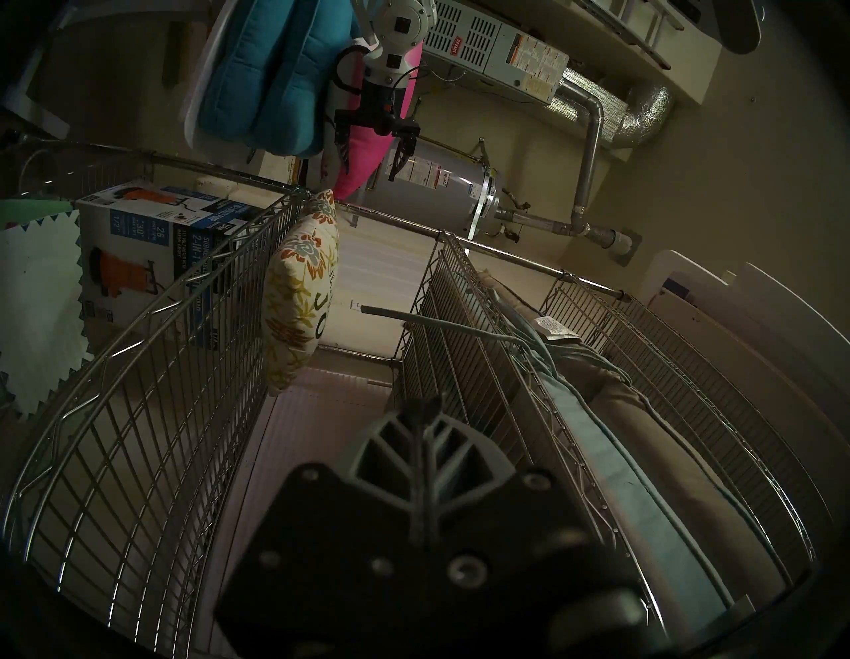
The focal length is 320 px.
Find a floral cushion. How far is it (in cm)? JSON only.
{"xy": [302, 268], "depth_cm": 47.8}
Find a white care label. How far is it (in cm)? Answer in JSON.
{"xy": [547, 326], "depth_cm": 51.8}
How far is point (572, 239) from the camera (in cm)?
313.8
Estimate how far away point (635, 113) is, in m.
2.13
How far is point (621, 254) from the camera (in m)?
2.51
